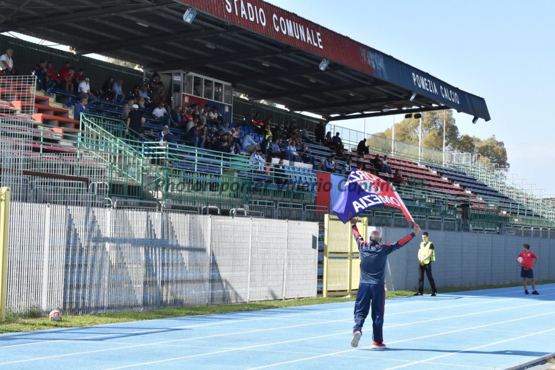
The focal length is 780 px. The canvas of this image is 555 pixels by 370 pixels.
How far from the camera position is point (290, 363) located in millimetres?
10477

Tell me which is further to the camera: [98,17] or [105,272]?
[98,17]

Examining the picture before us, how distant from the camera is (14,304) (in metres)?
13.5

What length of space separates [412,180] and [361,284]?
30495mm

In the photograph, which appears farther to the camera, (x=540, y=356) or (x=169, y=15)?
(x=169, y=15)

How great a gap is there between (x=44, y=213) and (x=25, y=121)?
5.67 meters

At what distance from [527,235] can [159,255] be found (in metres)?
25.2

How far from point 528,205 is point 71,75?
3816 cm

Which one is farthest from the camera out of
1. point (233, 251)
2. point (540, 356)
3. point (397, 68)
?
point (397, 68)

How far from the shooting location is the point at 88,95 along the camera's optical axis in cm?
2430

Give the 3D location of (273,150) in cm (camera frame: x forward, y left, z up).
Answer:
(2980, 15, 132)

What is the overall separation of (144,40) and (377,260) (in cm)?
1796

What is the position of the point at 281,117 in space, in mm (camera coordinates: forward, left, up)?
(41156, -214, 3536)

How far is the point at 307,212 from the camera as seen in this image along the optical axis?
22.1 m

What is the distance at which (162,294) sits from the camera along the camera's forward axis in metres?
16.5

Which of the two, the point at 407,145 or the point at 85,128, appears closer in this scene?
the point at 85,128

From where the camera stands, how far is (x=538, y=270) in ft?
122

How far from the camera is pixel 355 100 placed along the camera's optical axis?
3984 centimetres

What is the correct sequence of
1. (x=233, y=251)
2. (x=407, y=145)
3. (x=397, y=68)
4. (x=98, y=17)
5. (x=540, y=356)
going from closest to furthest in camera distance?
(x=540, y=356), (x=233, y=251), (x=98, y=17), (x=397, y=68), (x=407, y=145)

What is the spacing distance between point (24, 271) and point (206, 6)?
39.3 ft

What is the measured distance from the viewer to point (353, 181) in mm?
13508

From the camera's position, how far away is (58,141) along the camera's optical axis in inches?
808

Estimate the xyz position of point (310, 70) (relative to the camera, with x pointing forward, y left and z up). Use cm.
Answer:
(3297, -141, 484)
